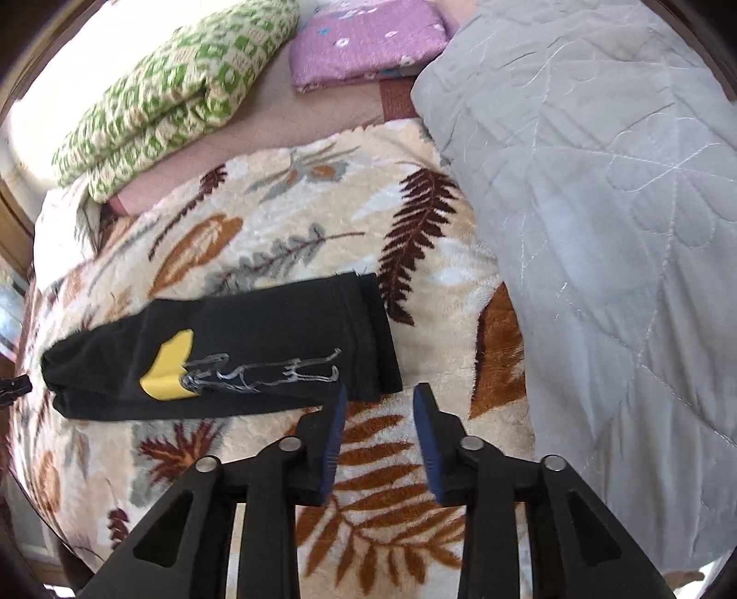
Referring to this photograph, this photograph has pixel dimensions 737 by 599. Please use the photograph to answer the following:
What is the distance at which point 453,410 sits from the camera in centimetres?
17.3

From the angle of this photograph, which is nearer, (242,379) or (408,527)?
(408,527)

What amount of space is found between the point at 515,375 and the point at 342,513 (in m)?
0.146

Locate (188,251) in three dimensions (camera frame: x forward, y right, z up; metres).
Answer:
(0.309, -0.249, 0.086)

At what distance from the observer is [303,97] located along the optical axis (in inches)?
13.50

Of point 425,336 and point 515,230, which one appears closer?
point 515,230

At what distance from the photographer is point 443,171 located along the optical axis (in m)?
0.297

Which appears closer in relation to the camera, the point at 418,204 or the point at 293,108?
the point at 418,204

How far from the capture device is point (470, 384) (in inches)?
7.05

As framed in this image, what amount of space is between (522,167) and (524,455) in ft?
0.592

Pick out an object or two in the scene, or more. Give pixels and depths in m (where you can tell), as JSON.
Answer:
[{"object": "grey quilted cover", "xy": [599, 207], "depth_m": 0.094}, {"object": "green checked quilt", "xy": [175, 92]}, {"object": "folded purple cloth", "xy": [368, 41]}]

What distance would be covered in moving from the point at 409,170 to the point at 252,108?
302 mm

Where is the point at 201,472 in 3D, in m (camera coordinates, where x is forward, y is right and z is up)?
(0.060, -0.049, -0.044)

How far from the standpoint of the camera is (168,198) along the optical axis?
1.374ft

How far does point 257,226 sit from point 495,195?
26.0 centimetres

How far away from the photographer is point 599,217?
0.094m

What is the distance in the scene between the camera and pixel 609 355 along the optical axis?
0.278 ft

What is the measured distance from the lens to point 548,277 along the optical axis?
125mm
